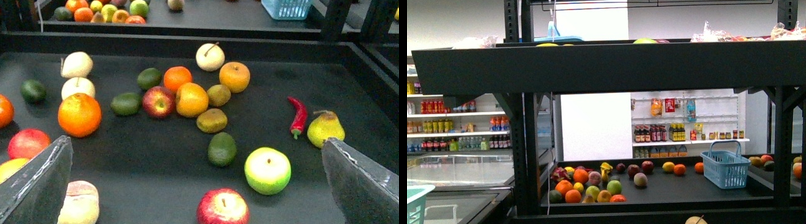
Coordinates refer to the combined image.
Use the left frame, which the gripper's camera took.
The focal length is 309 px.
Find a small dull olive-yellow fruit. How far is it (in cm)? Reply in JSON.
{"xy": [218, 95], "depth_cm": 79.3}
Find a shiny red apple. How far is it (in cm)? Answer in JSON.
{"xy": [157, 101], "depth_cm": 73.1}
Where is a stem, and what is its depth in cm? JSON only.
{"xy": [235, 67], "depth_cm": 85.9}
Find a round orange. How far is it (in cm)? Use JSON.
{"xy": [176, 77], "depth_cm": 82.3}
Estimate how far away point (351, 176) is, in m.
0.085
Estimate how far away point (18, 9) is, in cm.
104.8
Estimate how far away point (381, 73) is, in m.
0.823
